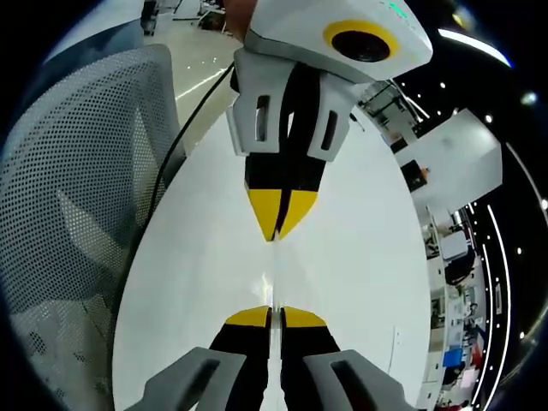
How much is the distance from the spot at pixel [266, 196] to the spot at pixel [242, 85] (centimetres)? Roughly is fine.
~7 cm
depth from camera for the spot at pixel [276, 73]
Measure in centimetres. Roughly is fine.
~7 cm
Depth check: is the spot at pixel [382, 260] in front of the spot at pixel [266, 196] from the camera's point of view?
No
